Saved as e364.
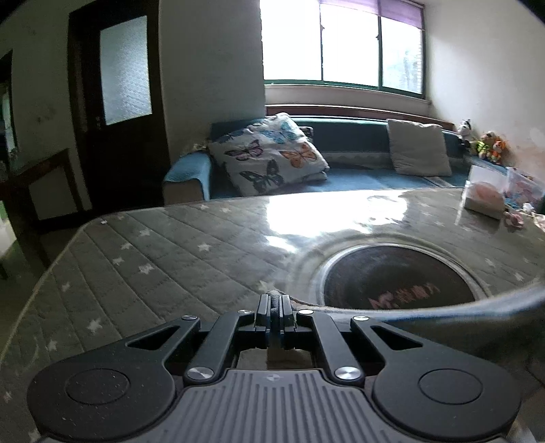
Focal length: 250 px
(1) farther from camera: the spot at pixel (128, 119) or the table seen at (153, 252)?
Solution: spot at pixel (128, 119)
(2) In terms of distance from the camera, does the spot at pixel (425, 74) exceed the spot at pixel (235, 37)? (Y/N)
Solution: Y.
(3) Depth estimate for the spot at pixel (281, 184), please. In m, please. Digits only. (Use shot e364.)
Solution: 1.42
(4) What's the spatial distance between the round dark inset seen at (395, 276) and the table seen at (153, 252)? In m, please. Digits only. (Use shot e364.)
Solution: 0.37
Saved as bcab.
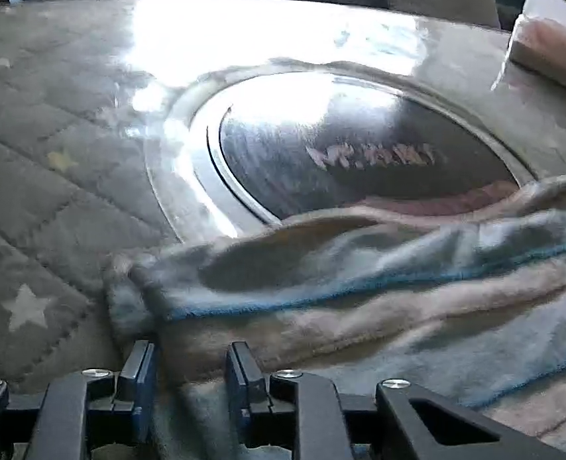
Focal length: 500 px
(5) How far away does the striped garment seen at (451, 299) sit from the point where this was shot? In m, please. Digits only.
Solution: 0.22
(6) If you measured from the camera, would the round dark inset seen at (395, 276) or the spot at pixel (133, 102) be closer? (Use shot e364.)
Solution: round dark inset seen at (395, 276)
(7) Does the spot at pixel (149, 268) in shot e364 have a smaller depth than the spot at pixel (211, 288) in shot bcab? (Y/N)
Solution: N.
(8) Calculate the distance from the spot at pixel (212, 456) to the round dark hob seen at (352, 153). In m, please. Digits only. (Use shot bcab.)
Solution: 0.23
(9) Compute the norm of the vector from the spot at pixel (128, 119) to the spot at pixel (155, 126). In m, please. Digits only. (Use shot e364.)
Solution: 0.30
